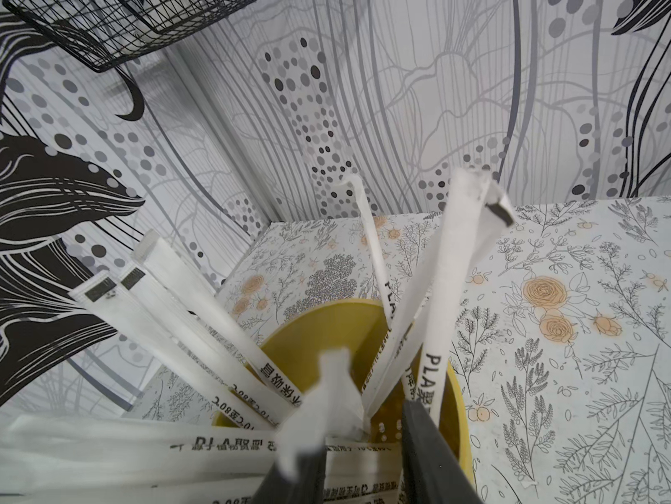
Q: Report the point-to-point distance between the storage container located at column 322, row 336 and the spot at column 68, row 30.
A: Approx. 468 millimetres
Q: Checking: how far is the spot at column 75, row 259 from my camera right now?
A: Approx. 378 millimetres
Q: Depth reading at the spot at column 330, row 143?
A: Approx. 484 millimetres
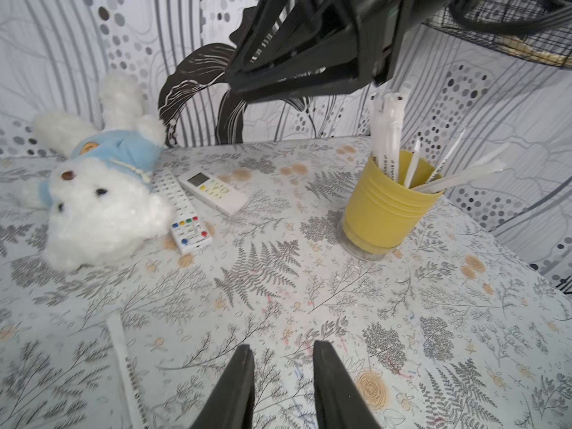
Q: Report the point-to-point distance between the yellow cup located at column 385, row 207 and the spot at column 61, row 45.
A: Approx. 553 millimetres
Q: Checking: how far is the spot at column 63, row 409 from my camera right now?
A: Approx. 219 millimetres
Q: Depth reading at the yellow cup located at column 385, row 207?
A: Approx. 351 millimetres
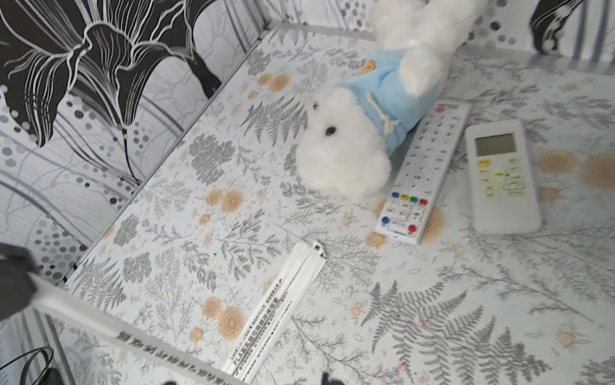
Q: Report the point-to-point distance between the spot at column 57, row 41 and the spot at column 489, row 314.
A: Approx. 697 millimetres
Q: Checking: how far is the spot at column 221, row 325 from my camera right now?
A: Approx. 437 millimetres
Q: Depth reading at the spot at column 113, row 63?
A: Approx. 592 millimetres
